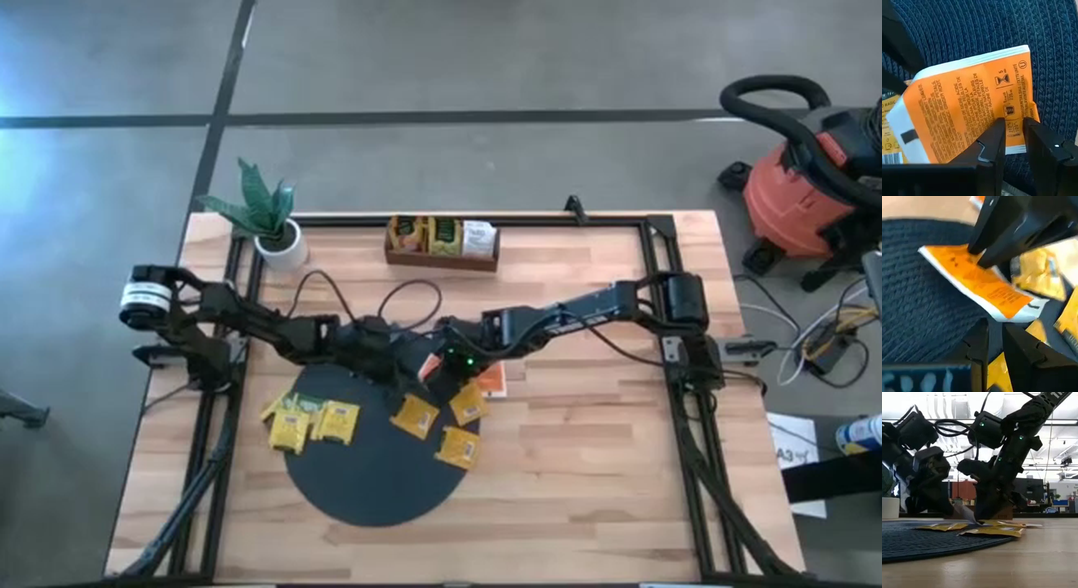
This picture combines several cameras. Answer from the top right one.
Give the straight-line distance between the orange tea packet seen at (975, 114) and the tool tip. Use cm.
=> 2.8 cm.
